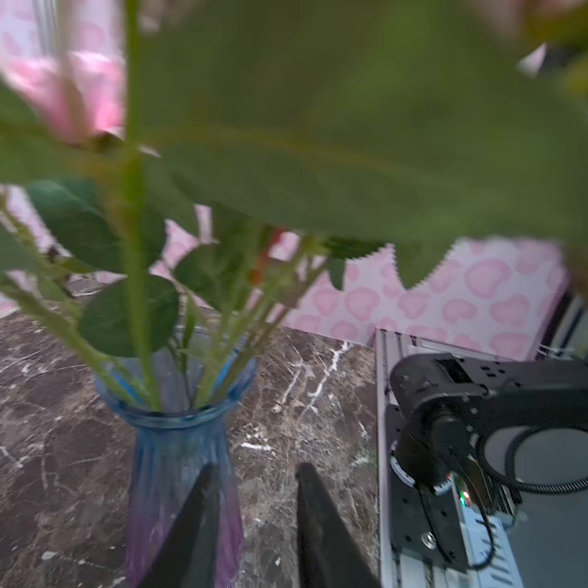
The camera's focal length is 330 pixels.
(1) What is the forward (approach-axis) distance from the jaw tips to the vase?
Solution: about 0.078m
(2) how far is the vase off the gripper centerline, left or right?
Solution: 0.046m to the left
